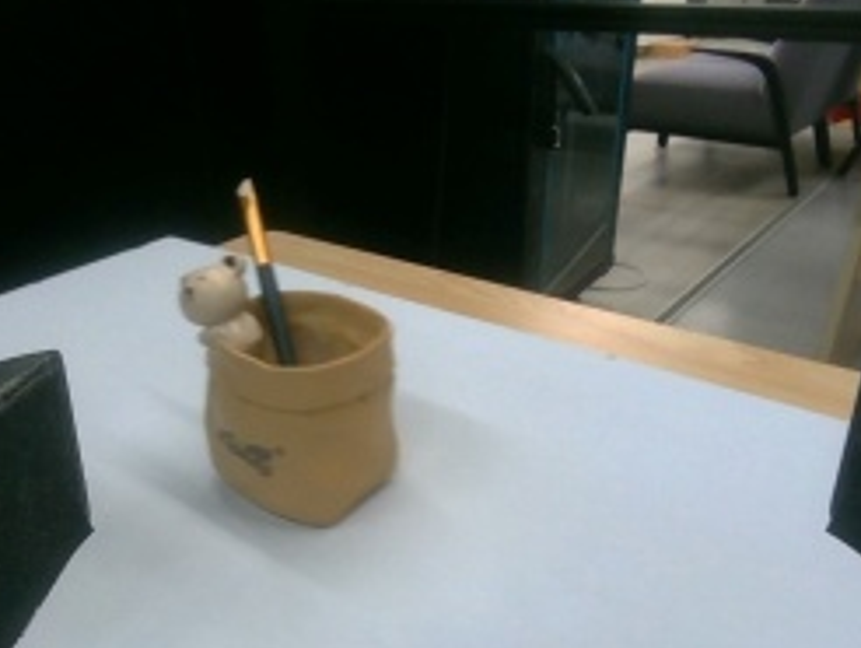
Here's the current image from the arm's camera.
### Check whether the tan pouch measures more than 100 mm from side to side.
nope

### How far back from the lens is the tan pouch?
Estimated at 291 mm.

